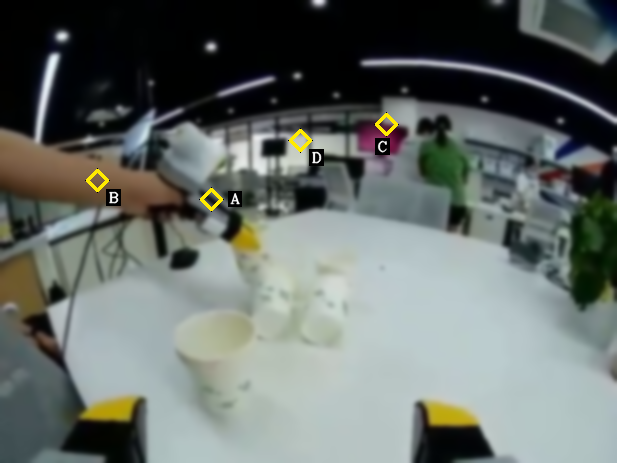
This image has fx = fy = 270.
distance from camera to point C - 9.8 ft
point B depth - 0.8 ft
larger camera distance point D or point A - point D
